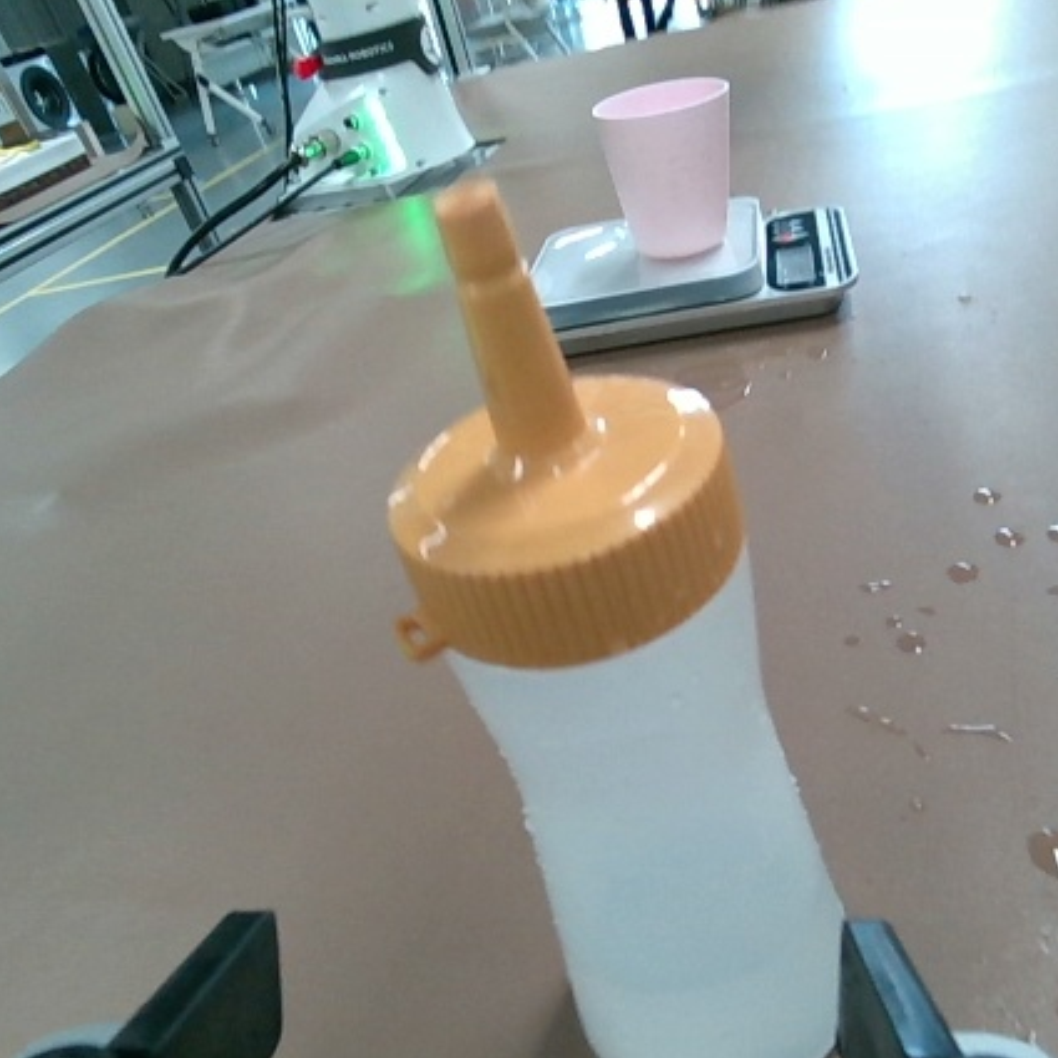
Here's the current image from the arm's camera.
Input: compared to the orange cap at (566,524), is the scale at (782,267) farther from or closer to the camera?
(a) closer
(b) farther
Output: b
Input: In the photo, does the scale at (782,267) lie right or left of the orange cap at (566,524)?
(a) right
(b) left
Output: a
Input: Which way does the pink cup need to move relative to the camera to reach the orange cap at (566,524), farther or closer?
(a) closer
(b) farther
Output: a
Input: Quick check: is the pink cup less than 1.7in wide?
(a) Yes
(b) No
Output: b
